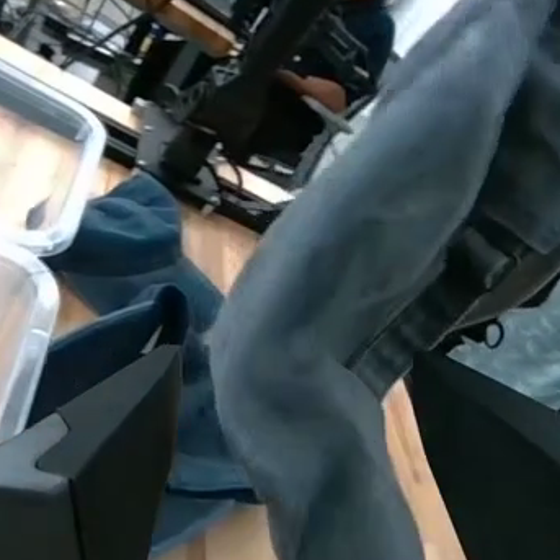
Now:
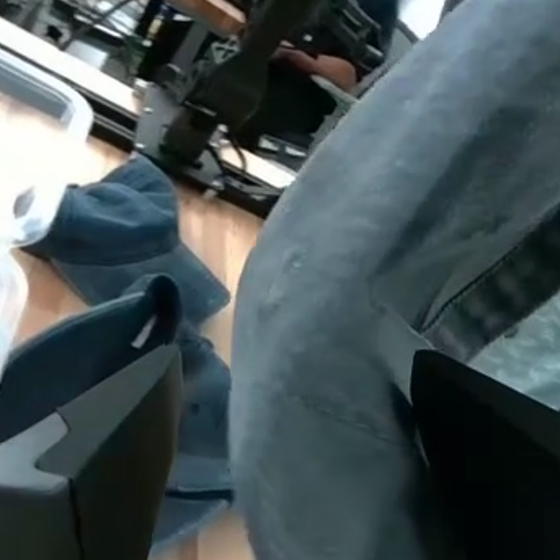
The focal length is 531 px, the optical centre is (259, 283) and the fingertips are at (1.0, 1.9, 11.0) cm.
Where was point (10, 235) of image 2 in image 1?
[39, 244]
